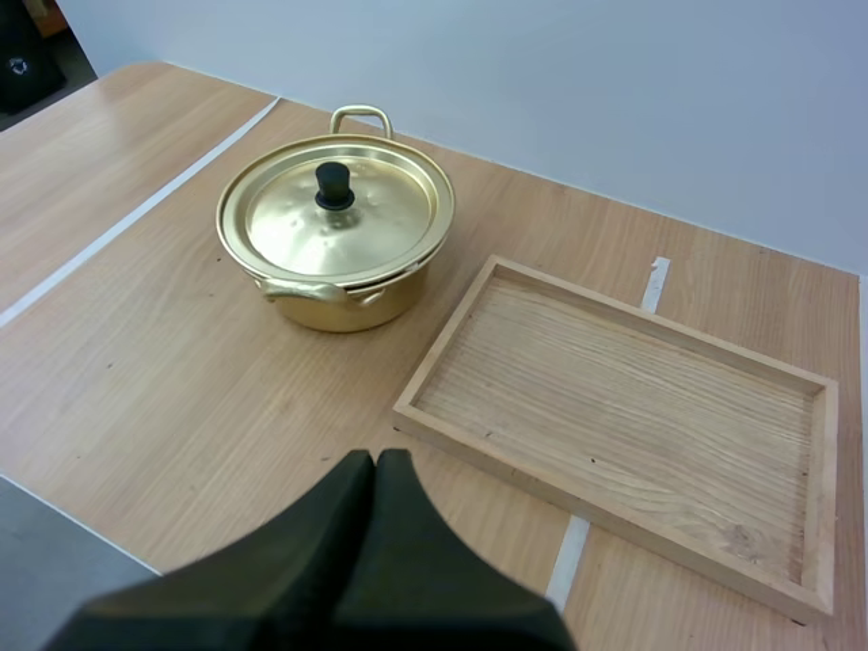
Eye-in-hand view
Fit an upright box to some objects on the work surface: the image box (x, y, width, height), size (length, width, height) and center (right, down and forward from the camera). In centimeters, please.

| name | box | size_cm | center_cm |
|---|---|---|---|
| wooden tray | [395, 258, 443, 365] | [25.7, 16.3, 2.4] | [12.4, 5.6, 35.1] |
| gold metal pot | [217, 106, 237, 226] | [16.5, 16.5, 10.0] | [-6.9, -7.3, 39.9] |

